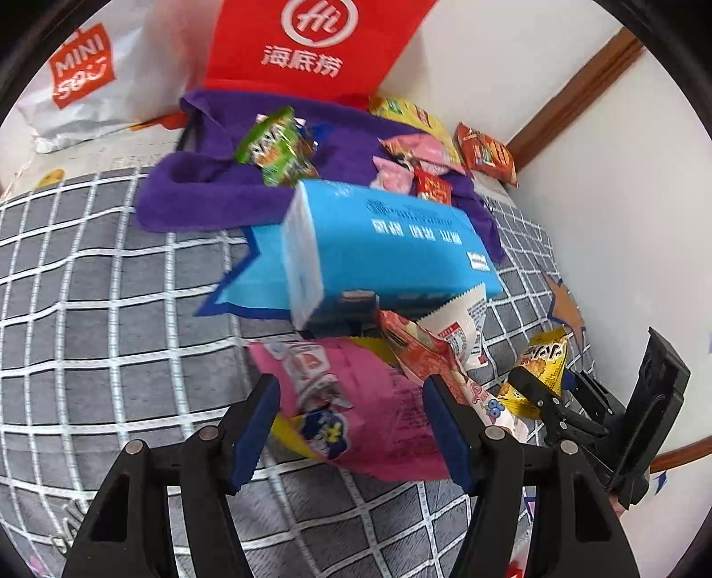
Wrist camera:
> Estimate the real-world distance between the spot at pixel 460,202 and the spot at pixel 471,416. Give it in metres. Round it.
About 0.30 m.
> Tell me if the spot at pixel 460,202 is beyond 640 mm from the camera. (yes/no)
No.
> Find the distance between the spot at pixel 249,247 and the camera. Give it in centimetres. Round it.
About 19 cm.
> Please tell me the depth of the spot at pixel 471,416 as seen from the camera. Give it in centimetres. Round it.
About 8 cm.
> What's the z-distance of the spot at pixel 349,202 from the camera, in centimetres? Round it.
About 16 cm.
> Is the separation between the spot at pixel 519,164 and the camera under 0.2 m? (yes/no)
No.
